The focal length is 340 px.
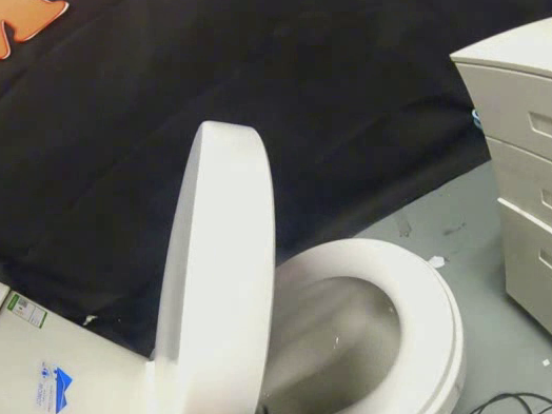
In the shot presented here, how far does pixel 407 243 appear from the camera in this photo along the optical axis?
947mm

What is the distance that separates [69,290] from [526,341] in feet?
4.459

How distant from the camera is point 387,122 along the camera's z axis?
0.933 metres

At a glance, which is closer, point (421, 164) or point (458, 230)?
point (458, 230)

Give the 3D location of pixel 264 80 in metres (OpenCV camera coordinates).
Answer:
(-0.022, -0.368, 0.813)

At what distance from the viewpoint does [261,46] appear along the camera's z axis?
0.766 m

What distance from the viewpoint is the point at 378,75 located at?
0.851 meters

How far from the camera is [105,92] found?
72.8 cm

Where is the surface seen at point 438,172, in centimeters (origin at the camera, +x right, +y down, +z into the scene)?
(53.3, -15.9, 105.8)

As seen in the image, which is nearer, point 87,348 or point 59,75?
point 87,348

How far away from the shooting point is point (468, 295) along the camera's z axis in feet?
2.376

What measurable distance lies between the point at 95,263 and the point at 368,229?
34.71 inches

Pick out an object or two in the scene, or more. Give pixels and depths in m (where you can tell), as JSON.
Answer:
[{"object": "grey floor", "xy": [500, 336], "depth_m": 0.600}, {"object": "seat ring", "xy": [432, 336]}, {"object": "white toilet lid", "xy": [216, 273]}, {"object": "open bowl", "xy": [337, 336]}, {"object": "tank", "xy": [37, 399], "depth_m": 0.294}]

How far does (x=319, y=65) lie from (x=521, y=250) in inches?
26.04

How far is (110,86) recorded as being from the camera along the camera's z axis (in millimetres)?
724

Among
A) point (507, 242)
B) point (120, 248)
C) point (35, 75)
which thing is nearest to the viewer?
point (507, 242)

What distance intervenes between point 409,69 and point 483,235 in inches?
22.16

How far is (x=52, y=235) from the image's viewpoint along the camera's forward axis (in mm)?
882
